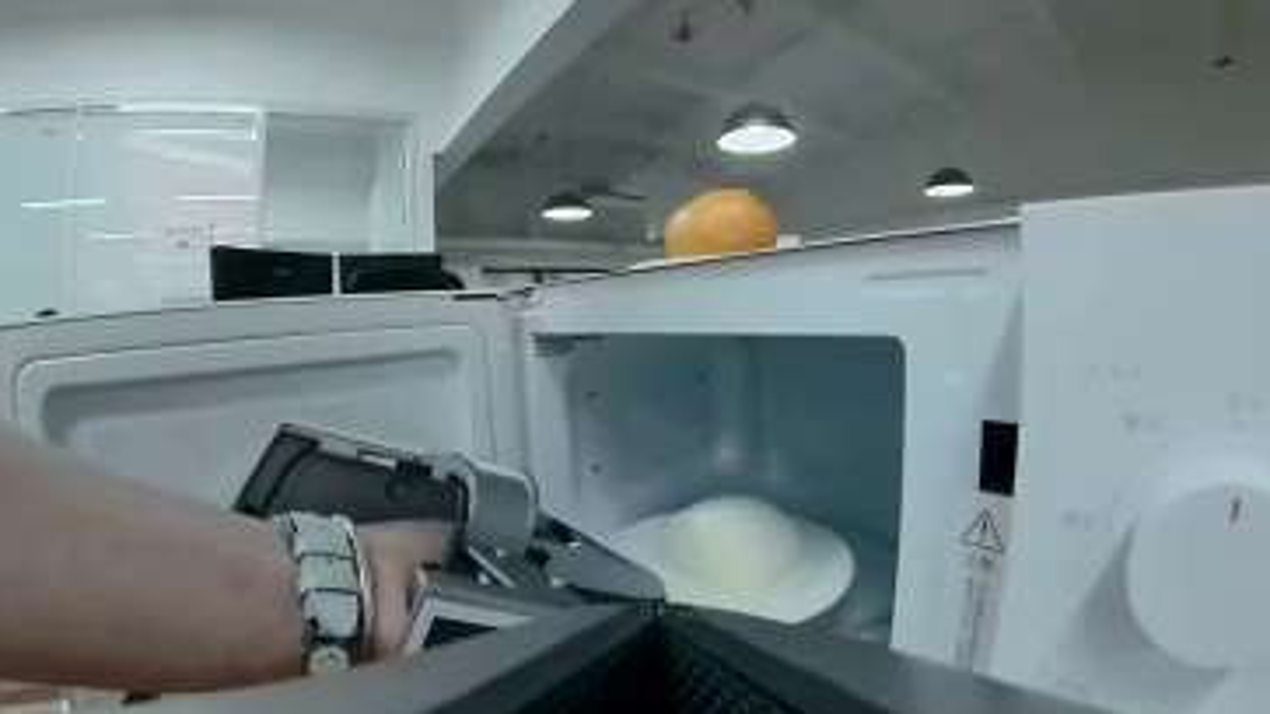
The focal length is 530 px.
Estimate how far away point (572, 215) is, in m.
5.47
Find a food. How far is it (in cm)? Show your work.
Location: (715, 225)
Opposite edges: (667, 227), (772, 217)
Size in the image = sqrt((772 - 667)**2 + (227 - 217)**2) = 105 px
Physical size ~ 8.3 cm
Distance from the camera = focal length * physical size / size in the image = 530 * 8.3 / 105 = 41.9 cm
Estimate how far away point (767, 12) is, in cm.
317.8
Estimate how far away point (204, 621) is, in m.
0.11
